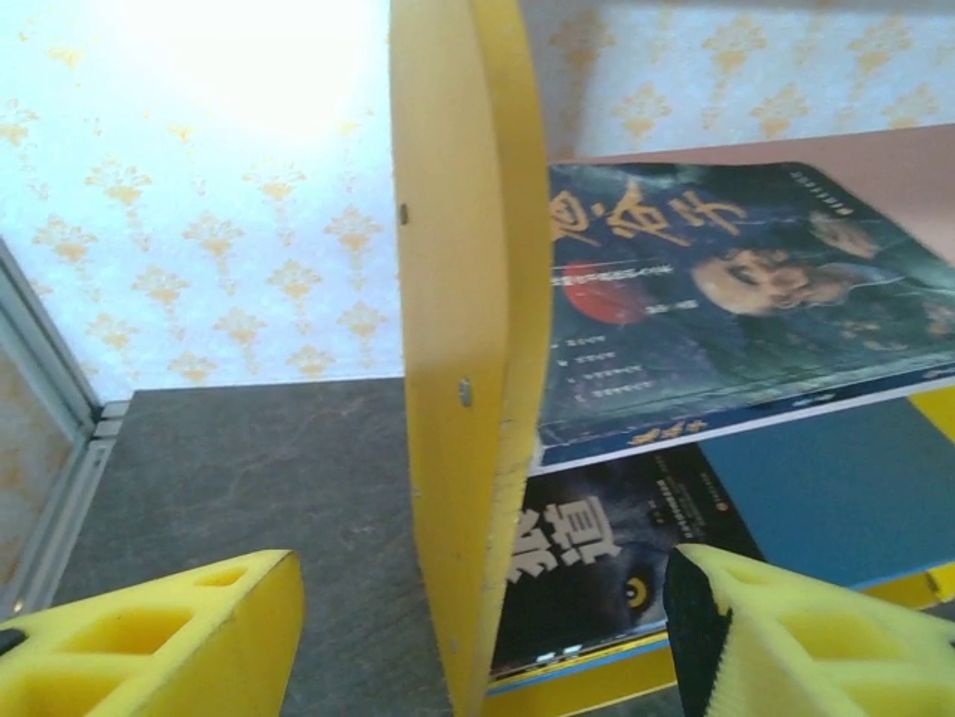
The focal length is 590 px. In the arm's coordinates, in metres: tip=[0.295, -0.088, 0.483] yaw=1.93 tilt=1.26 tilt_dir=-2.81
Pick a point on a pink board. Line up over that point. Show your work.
Pink board: pixel (896, 165)
Going straight down, the gripper lands at: (458, 690)
Error right in the picture: about 0.265 m
Error up in the picture: about 0.303 m
Picture right, in the arm's axes = (cos(yaw), sin(yaw)) = (cos(1.93), sin(1.93)) = (-0.352, 0.936)
Picture up, in the arm's axes = (-sin(yaw), cos(yaw)) = (-0.936, -0.352)
Move = error right * picture right + error up * picture up = 0.265 * (-0.352, 0.936) + 0.303 * (-0.936, -0.352) = (-0.377, 0.141) m
Goal = tip + move = (0.295, -0.088) + (-0.377, 0.141) = (-0.082, 0.053) m
Length of the move = sqrt((-0.377)^2 + 0.141^2) = 0.403 m
Already lined up (within 0.02 m)? 0.403 >= 0.02, so no
